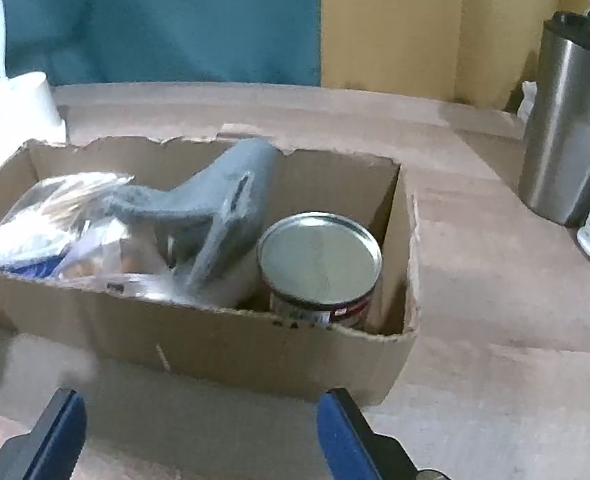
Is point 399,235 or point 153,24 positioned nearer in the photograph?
point 399,235

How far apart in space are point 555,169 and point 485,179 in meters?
0.075

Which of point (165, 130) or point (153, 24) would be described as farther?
point (153, 24)

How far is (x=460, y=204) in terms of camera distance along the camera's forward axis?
1.099 ft

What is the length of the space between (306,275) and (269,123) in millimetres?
279

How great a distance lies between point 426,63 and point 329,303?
1.301ft

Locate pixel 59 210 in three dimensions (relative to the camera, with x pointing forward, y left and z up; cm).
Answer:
(22.1, 13.5, 2.0)

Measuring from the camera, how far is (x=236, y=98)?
470 mm

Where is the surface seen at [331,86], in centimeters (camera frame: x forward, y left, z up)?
(50.0, -5.0, 18.6)

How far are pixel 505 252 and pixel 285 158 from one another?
0.178m

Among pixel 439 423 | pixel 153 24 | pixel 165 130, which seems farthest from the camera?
pixel 153 24

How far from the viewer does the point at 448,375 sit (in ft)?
0.721

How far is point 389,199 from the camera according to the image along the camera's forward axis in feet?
0.846

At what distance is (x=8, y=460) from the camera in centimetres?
6.5

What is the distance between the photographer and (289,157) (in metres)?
0.249

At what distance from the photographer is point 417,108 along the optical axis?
0.467 m

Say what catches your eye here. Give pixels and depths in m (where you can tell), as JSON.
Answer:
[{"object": "steel tumbler", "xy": [573, 118]}, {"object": "white desk lamp", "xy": [16, 121], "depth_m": 0.349}, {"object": "torn cardboard box", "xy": [207, 341], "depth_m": 0.176}, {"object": "grey cloth", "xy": [214, 205]}, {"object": "metal can", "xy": [322, 268], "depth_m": 0.182}]

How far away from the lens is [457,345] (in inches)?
9.21
